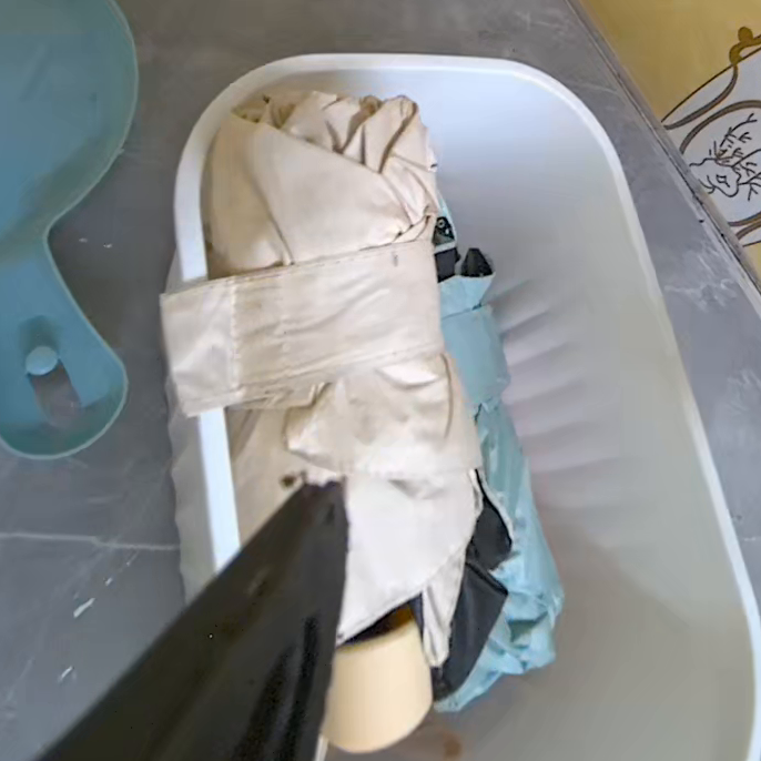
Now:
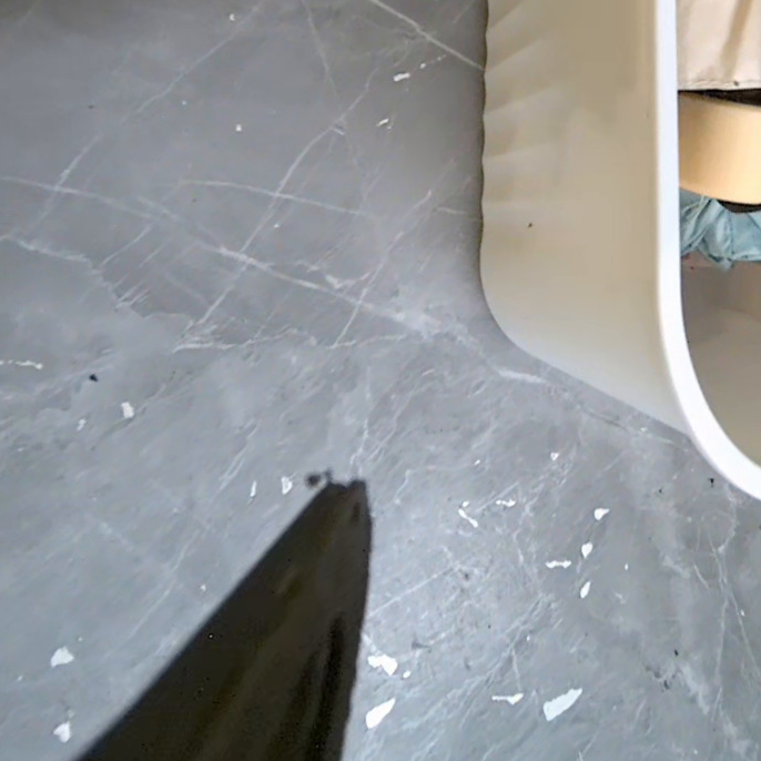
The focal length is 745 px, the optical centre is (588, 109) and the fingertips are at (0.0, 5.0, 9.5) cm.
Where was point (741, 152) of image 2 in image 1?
[378, 692]
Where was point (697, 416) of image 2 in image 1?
out of view
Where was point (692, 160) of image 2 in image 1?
[331, 719]
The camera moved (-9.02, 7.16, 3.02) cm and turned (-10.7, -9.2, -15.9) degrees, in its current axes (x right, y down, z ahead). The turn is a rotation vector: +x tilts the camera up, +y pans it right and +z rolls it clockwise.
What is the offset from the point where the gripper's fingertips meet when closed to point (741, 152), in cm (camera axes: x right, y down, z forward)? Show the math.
In image 1: (378, 692)
Lens distortion: small
Without the rotation = (378, 692) rotated by (10.7, 9.2, 15.9) degrees = (406, 427)
Shift in x = 406 - 741 = -335 px
Pixels from centre = 406 - 588 = -182 px
Depth = (focal length × move right - pixels from centre × move ahead) / shift = (745 × (-9.02) - (-182) × 3.02) / (-335) = (-6719.9 - (-549.64)) / (-335) = -6170.26 / (-335) = 18.4 cm
Right of the camera = (x - centre x) × depth / focal length = (741 - 588) × 18.4 / 745 = 3.8 cm
Down from the camera = (y - centre y) × depth / focal length = (152 - 109) × 18.4 / 745 = 1.1 cm
From the fingertips = (right, down, depth) - fingertips = (3.8, 1.1, 18.4) - (0.0, 5.0, 9.5) = (3.8, -3.9, 8.9) cm
Between the fingers? no
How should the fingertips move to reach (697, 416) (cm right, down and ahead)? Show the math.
In image 1: out of view, so can't triangulate
Depth ≈ 15.9 cm
Right of the camera ≈ 2.3 cm
Down from the camera ≈ 6.2 cm
From the fingertips = (right, down, depth) - fingertips = (2.3, 6.2, 15.9) - (0.0, 5.0, 9.5) = (2.3, 1.2, 6.4) cm
Between the fingers? no
